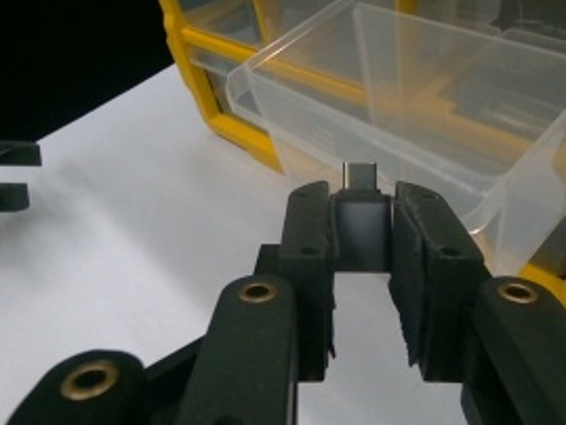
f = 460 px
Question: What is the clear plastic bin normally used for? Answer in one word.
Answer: Storage

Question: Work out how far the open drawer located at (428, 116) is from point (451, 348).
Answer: 16.5 cm.

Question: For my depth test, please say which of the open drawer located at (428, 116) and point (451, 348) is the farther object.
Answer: The open drawer located at (428, 116).

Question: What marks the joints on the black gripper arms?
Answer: They have brass-coloured rings around dark holes.

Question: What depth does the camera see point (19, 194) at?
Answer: 38.3 cm.

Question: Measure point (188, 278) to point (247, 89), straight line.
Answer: 22.0 cm.

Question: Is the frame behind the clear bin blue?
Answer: No, it's yellow.

